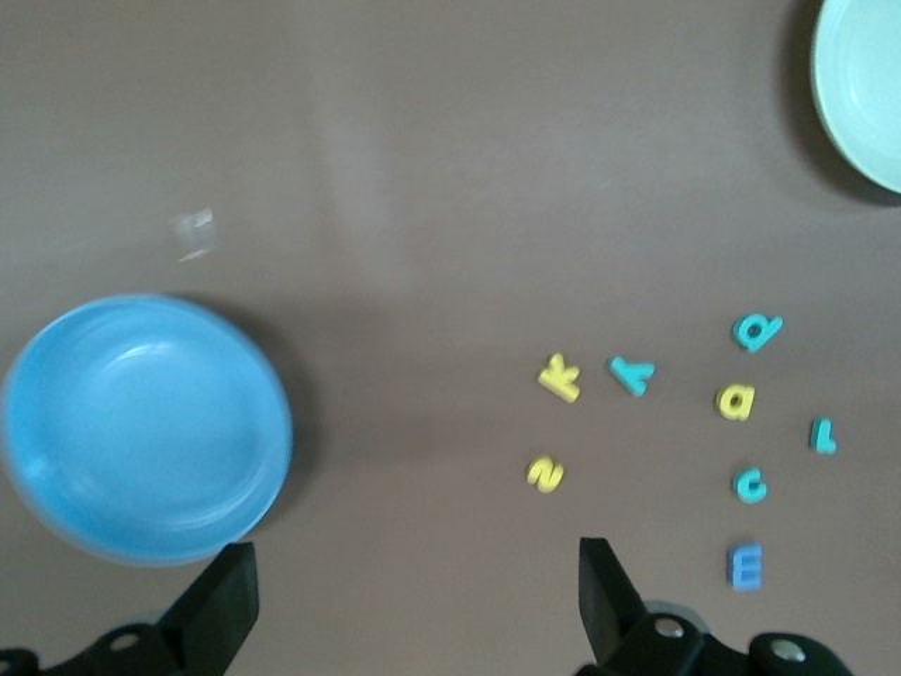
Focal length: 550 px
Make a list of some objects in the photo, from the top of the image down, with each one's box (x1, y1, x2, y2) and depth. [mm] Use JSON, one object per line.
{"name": "blue plate", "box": [812, 0, 901, 192], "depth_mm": 366}
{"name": "blue plate", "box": [4, 296, 291, 565], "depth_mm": 404}
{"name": "blue letter", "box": [733, 314, 783, 353], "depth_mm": 409}
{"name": "yellow letter", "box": [538, 353, 580, 403], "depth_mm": 408}
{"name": "blue letter", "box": [608, 356, 655, 397], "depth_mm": 408}
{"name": "yellow letter", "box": [715, 384, 755, 421], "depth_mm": 419}
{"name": "blue letter", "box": [809, 418, 838, 455], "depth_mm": 423}
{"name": "yellow letter", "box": [527, 456, 565, 493], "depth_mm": 422}
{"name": "blue letter", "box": [733, 468, 767, 504], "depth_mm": 433}
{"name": "blue letter", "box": [728, 542, 763, 592], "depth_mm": 442}

